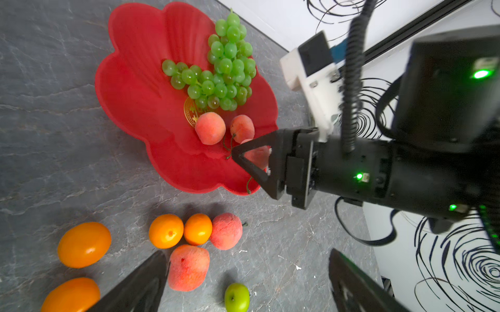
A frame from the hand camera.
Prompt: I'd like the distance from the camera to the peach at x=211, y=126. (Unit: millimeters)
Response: 229 millimeters.

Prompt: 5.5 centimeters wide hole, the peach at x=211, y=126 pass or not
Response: Yes.

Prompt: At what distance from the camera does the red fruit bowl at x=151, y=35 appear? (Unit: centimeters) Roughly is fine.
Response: 21 centimeters.

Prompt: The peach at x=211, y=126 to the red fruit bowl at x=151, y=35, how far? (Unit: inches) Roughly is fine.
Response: 5 inches.

